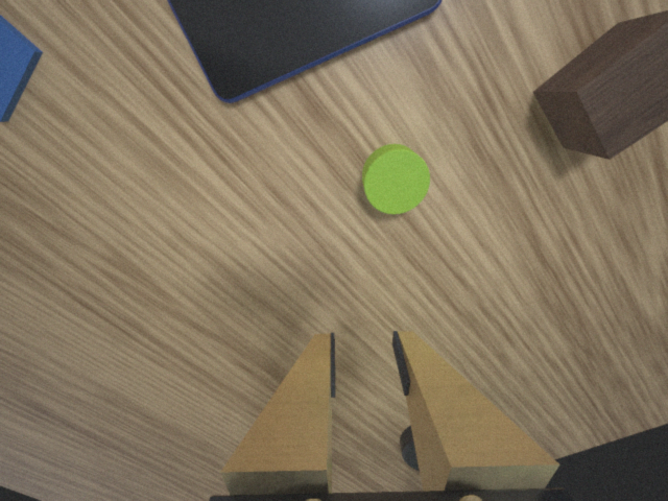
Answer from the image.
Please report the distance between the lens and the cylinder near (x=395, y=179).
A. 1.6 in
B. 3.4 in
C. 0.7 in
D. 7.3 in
D.
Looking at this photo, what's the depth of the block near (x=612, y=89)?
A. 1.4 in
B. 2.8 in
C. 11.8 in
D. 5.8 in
D.
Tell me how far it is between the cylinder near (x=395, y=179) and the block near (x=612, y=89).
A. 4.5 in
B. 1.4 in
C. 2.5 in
A.
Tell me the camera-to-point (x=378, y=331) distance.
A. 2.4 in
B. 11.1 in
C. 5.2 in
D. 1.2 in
B.
